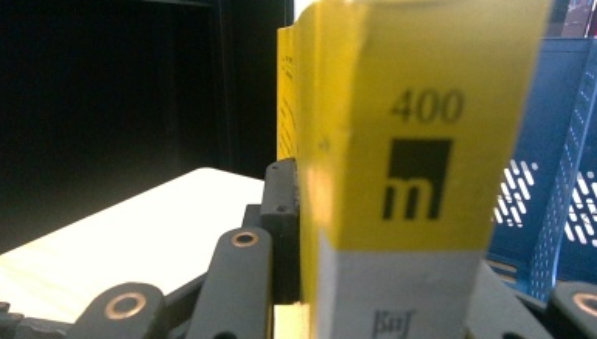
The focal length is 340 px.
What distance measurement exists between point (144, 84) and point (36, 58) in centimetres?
40.7

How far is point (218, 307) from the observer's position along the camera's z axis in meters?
0.054

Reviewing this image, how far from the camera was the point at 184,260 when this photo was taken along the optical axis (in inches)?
17.70

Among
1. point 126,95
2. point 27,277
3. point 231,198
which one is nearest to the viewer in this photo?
point 27,277

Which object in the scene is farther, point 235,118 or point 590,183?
point 235,118

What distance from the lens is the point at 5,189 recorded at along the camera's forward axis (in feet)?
3.429

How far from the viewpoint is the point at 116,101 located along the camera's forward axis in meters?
1.307

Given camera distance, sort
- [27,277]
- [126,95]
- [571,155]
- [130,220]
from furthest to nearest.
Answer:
[126,95]
[130,220]
[27,277]
[571,155]

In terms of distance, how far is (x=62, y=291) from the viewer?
395mm

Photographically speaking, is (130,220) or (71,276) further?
(130,220)

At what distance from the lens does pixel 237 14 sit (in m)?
1.525

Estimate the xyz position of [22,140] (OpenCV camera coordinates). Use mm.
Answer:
(-882, -94, 1051)

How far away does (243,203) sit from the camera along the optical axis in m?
0.604

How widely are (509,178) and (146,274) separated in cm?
46.5

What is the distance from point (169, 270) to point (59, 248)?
18.5 centimetres

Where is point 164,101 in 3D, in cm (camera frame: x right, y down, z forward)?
(-60.2, -30.7, 149.8)

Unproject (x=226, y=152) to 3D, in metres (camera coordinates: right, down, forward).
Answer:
(-0.371, -0.088, 1.731)

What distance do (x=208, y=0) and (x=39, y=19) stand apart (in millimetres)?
668

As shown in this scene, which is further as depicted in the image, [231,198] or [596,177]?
[231,198]

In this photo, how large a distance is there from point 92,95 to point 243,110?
2.207 feet

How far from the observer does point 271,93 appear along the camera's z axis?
157.8cm

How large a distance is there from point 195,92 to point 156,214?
117.3cm

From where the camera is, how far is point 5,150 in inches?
40.17
